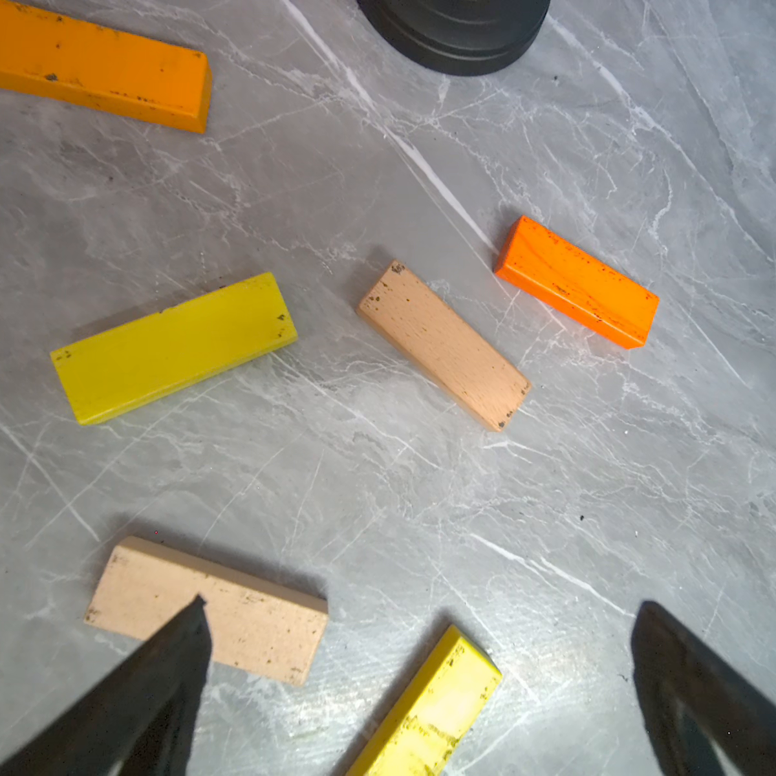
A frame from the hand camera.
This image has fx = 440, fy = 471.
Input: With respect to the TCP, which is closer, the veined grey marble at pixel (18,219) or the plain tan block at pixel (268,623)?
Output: The plain tan block.
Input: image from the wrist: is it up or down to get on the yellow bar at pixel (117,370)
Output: Up.
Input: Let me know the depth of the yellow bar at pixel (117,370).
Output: 17.3cm.
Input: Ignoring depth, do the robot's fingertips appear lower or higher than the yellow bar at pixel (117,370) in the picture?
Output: Lower.
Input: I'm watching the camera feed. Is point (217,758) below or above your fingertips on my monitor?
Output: Below.
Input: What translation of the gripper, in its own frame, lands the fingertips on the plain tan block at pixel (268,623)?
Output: Left 6.5cm / down 7.7cm / forward 5.6cm.
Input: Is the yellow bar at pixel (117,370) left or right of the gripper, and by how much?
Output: Left 12.3cm.
